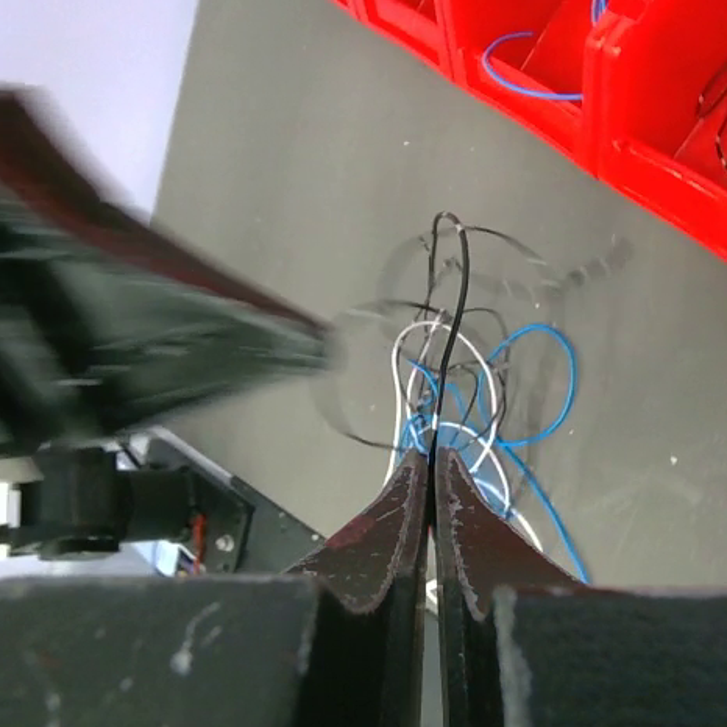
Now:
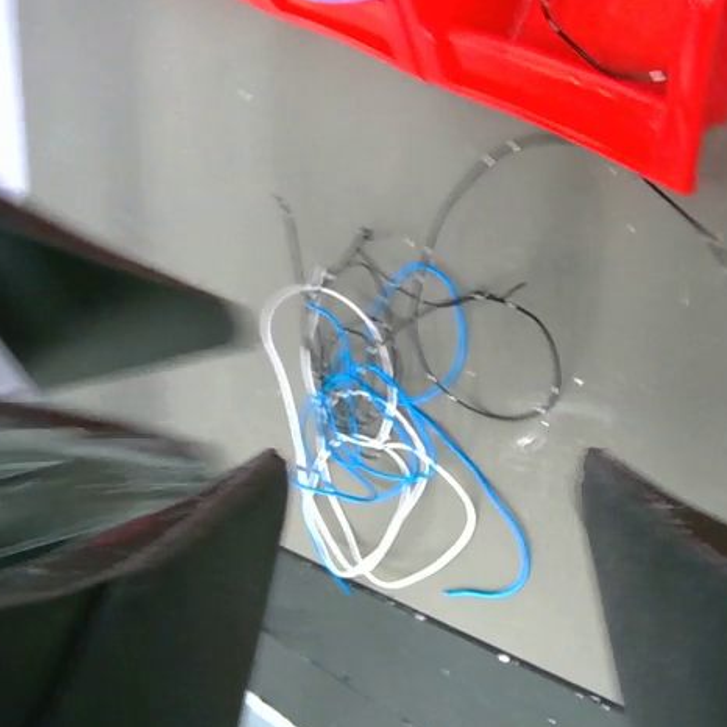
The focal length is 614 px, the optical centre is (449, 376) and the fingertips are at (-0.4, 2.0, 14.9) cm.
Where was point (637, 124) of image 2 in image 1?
out of view
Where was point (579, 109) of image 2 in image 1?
out of view
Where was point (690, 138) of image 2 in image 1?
out of view
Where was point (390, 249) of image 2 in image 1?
[519, 307]
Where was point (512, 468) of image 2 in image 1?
[592, 523]
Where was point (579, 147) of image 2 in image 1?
[726, 264]
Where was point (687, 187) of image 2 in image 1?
out of view
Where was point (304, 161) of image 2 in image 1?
[454, 213]
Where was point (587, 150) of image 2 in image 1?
out of view
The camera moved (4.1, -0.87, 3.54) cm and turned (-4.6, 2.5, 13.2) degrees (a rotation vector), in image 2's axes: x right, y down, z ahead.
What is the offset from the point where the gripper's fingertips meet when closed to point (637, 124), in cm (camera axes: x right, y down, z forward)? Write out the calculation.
Match in image 1: out of view, so can't triangulate
Estimated depth ~ 18.3 cm
Right of the camera = (x - centre x) * depth / focal length = (637 - 449) * 18.3 / 614 = 5.6 cm
Down from the camera = (y - centre y) * depth / focal length = (124 - 376) * 18.3 / 614 = -7.5 cm
Offset = (right, down, depth) - fingertips = (5.6, -7.5, 18.3) - (-0.4, 2.0, 14.9) = (6.0, -9.5, 3.4) cm
Would the fingertips close on that exact spot? no
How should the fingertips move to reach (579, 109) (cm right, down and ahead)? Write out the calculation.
Match in image 1: out of view, so can't triangulate
Estimated depth ~ 19.6 cm
Right of the camera = (x - centre x) * depth / focal length = (579 - 449) * 19.6 / 614 = 4.1 cm
Down from the camera = (y - centre y) * depth / focal length = (109 - 376) * 19.6 / 614 = -8.5 cm
Offset = (right, down, depth) - fingertips = (4.1, -8.5, 19.6) - (-0.4, 2.0, 14.9) = (4.5, -10.5, 4.7) cm
Would the fingertips close on that exact spot? no
